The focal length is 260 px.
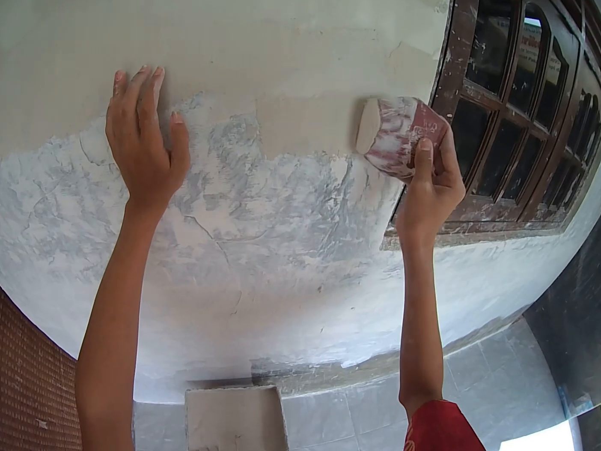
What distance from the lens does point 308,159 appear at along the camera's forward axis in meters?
0.32

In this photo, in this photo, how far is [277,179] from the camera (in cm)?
33.1

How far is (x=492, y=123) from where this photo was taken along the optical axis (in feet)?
1.21

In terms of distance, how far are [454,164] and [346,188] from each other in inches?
6.18

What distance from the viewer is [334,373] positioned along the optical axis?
1015mm

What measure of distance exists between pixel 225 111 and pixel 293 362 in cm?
82.0

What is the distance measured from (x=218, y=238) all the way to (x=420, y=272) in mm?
278

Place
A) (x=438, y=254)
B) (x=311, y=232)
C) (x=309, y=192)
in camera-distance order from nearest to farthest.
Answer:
(x=309, y=192) < (x=311, y=232) < (x=438, y=254)

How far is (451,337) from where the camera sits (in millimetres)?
1121

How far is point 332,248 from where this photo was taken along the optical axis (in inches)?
17.18

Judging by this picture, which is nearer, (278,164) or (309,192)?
(278,164)

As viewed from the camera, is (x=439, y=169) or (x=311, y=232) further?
(x=311, y=232)

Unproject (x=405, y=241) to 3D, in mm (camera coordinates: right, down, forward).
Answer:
(121, 17, 284)

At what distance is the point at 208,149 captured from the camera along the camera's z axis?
0.28m

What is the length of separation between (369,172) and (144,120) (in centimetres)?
28.5

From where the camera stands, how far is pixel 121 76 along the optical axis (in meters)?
0.18

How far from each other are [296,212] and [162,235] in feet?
0.66

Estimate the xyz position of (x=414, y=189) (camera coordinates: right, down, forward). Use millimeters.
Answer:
(120, -39, 258)

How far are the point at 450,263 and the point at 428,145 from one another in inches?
16.95

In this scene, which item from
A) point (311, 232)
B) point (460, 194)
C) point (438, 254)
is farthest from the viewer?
point (438, 254)

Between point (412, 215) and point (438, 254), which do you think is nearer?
point (412, 215)

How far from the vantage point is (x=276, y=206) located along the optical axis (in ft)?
1.18

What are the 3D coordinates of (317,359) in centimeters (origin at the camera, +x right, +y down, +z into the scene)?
(6.8, 47.2, 84.2)
